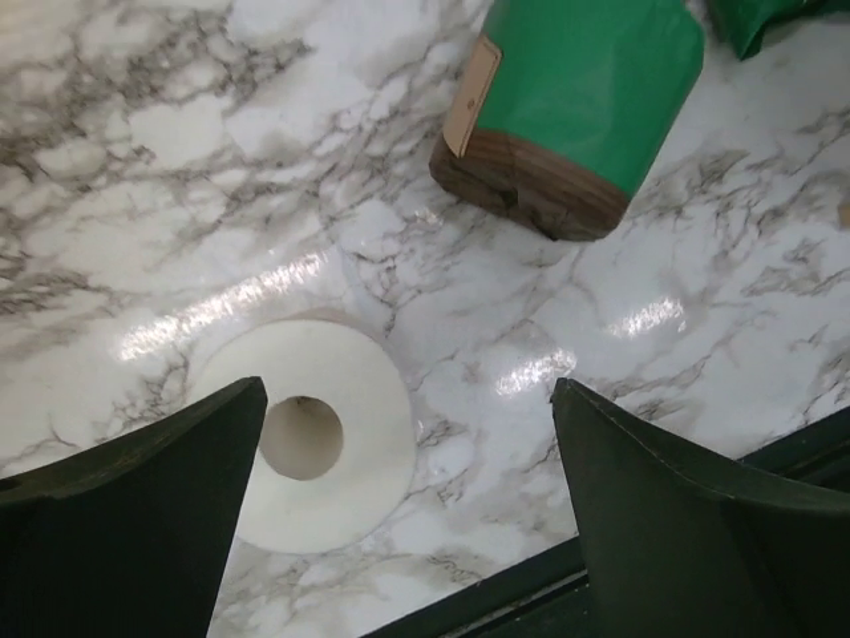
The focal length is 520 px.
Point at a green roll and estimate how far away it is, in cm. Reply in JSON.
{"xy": [585, 93], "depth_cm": 24.8}
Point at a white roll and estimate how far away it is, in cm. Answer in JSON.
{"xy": [359, 412], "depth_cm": 23.6}
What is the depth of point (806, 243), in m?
0.378
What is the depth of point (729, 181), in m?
0.368
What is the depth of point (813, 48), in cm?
36.8
